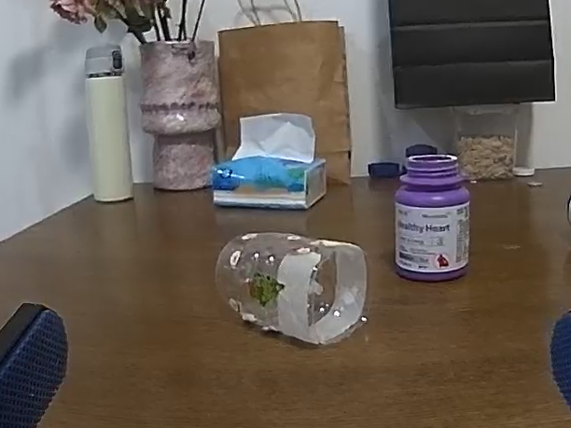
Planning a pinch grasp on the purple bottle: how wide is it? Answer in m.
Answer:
around 0.061 m
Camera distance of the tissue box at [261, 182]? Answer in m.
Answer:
around 0.757 m
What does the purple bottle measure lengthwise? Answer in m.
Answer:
around 0.104 m
